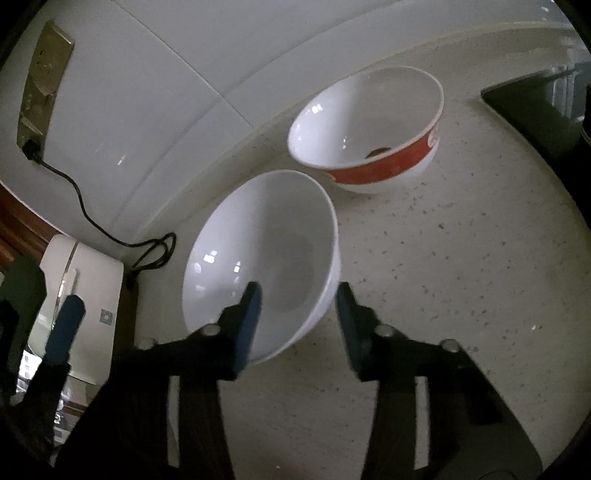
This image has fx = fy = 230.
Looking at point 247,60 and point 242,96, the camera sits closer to point 247,60.
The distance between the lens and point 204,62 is 178 mm.
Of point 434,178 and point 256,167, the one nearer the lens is point 434,178.
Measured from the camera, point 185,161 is 280 mm away.
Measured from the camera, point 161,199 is 328 mm away.
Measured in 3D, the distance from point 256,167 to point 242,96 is 97 mm.
